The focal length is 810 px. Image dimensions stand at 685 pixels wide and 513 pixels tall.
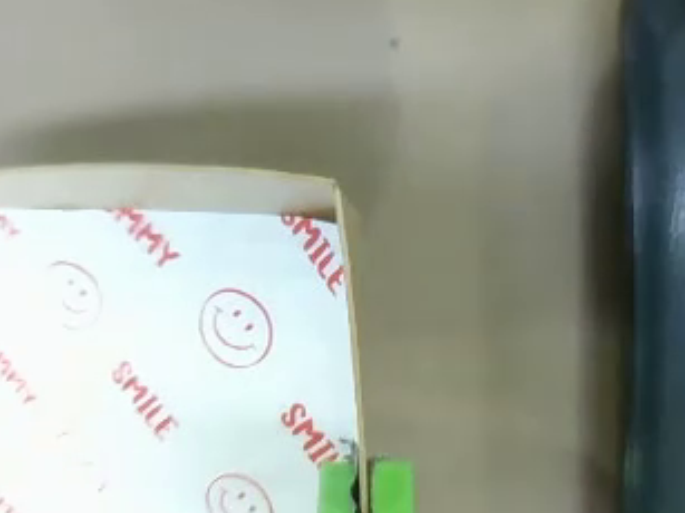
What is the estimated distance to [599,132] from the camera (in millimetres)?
230

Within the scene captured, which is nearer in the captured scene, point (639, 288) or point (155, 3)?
point (639, 288)

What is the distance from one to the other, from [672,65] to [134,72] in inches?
6.36

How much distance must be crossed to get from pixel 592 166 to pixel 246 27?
0.111m

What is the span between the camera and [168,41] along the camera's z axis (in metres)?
0.238

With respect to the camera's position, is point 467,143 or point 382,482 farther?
point 467,143

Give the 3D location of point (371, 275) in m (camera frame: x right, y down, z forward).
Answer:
(0.009, 0.006, 0.245)

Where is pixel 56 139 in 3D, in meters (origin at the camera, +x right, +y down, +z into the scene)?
(-0.091, -0.038, 0.247)

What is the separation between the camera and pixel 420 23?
0.230 meters

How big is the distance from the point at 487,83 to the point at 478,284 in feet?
0.197

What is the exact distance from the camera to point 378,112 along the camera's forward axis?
0.236 metres

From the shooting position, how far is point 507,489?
0.253 m

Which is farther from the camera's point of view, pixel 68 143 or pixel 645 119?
pixel 68 143

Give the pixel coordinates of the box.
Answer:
(103, 420)

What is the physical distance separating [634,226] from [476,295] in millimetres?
56

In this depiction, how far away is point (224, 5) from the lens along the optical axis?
234mm

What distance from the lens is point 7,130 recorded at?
248 mm

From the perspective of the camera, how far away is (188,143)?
0.797 ft
